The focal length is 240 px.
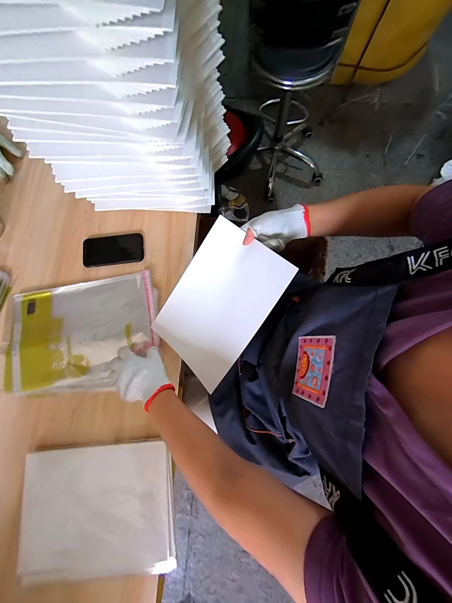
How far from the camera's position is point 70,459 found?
495mm

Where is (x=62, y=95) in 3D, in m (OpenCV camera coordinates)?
(-0.218, -0.274, 0.314)

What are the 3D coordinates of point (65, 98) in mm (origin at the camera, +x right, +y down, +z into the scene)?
(-215, -271, 316)

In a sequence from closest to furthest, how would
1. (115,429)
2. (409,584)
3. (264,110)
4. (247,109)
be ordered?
(409,584) < (115,429) < (264,110) < (247,109)

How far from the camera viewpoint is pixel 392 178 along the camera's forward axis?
1.537 meters

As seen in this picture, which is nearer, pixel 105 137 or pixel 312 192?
pixel 105 137

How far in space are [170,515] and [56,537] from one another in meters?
0.220

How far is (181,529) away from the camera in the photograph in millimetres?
1138

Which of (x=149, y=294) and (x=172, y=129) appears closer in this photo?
(x=172, y=129)

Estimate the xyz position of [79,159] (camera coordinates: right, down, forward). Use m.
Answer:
(-0.264, -0.255, 0.425)

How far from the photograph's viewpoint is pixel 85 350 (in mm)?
538

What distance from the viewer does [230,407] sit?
539mm

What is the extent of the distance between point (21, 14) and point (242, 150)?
0.795 m

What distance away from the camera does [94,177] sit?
46.3cm

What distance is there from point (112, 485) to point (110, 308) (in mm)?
374

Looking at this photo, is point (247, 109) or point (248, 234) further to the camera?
point (247, 109)

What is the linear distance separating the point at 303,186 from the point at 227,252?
1294 millimetres

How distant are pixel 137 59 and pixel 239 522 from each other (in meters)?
0.531

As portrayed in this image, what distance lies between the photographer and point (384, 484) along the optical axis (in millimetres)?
173

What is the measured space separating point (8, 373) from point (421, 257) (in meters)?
0.769

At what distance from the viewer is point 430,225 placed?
0.246 m

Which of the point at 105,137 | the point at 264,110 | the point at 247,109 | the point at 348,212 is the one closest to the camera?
the point at 105,137

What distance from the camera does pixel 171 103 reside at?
0.305 m
